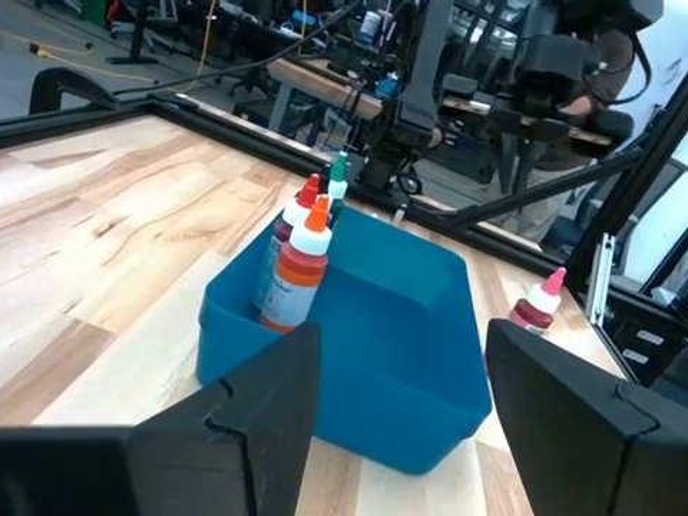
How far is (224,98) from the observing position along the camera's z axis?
12.327 feet

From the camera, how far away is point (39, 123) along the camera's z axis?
0.513 meters

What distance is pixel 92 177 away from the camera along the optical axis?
1.600 ft

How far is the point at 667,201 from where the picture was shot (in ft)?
10.485

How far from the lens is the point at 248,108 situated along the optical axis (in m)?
2.652

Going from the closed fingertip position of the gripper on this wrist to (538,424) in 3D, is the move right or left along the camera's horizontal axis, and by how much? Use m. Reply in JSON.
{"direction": "right", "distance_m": 0.018}

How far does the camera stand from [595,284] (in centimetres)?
69.8

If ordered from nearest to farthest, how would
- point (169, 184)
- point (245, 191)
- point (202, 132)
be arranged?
point (169, 184), point (245, 191), point (202, 132)

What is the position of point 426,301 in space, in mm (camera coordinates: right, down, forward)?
(91, 48, 506)

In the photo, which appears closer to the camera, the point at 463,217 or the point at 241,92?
the point at 463,217

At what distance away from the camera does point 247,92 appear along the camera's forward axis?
13.674 ft

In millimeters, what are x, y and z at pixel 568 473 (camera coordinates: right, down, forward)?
(35, 33, 69)

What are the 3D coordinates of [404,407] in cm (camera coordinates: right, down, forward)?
(3.6, 8.7, 26.7)

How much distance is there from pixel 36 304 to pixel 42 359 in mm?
52

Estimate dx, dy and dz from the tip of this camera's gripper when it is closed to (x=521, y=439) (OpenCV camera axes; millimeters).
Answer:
(18, 14, -23)

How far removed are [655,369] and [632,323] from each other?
10.1cm

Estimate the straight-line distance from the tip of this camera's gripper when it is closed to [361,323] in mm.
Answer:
328

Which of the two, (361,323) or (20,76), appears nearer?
(361,323)

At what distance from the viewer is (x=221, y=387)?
73mm

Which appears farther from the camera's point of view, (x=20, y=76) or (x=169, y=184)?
(x=20, y=76)

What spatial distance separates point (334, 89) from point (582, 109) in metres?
1.618

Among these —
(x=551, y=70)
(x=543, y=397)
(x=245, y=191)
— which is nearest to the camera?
(x=543, y=397)

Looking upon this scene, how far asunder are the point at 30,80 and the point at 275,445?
3636mm

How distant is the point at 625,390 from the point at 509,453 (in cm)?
31.4

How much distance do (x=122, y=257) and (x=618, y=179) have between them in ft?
2.300

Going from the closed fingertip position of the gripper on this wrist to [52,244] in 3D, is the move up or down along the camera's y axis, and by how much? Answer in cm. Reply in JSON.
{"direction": "up", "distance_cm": 3.1}

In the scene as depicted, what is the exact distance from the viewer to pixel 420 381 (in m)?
0.387
